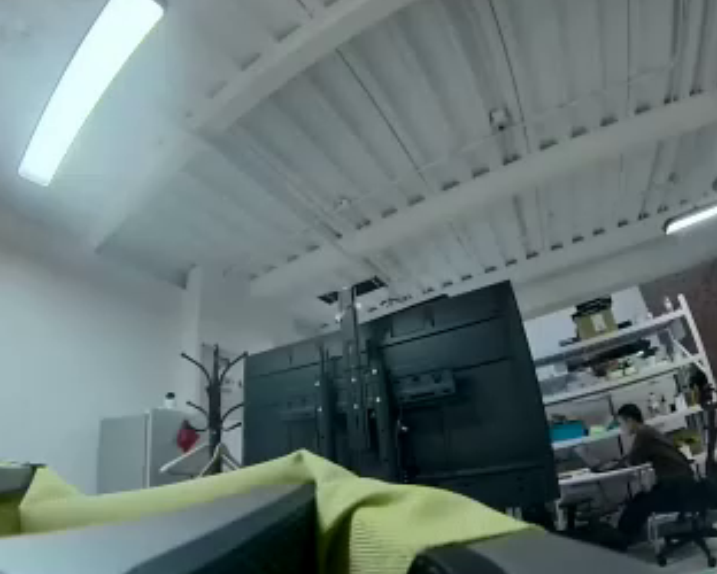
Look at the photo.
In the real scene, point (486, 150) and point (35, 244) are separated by 319cm, point to point.
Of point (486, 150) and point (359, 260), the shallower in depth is point (486, 150).
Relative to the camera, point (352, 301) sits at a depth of 126cm.
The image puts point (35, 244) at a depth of 189cm.
